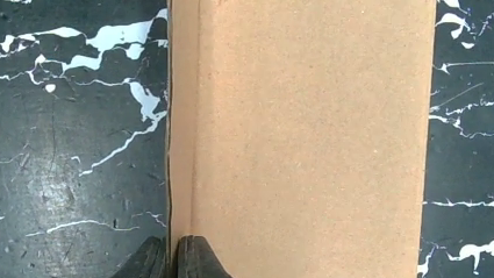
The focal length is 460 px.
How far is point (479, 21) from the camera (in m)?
0.223
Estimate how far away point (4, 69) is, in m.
0.213
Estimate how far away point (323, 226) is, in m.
0.174
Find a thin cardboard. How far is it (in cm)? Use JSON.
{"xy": [301, 22], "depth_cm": 16.5}
